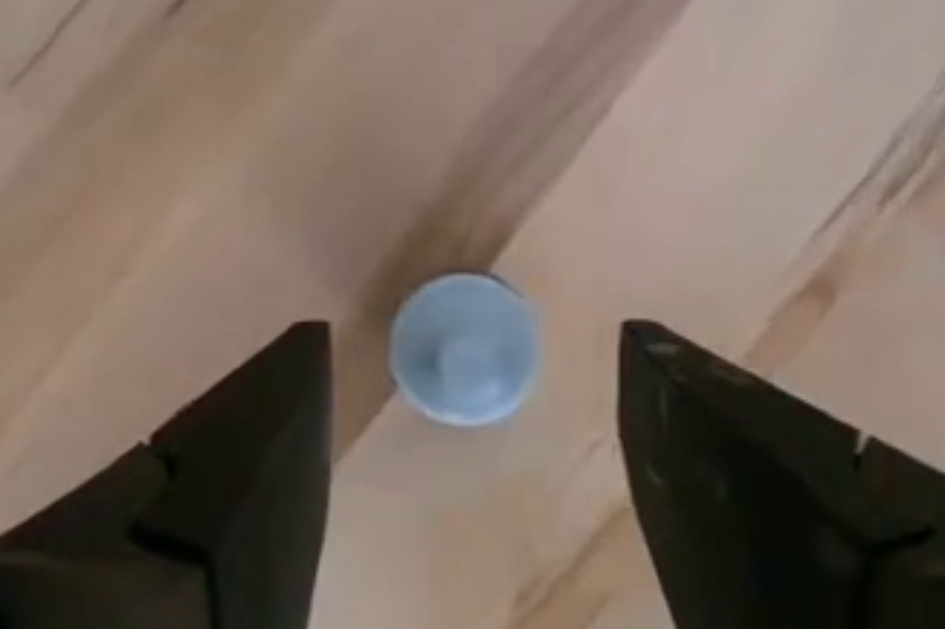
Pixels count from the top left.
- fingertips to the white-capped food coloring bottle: 0.4 centimetres
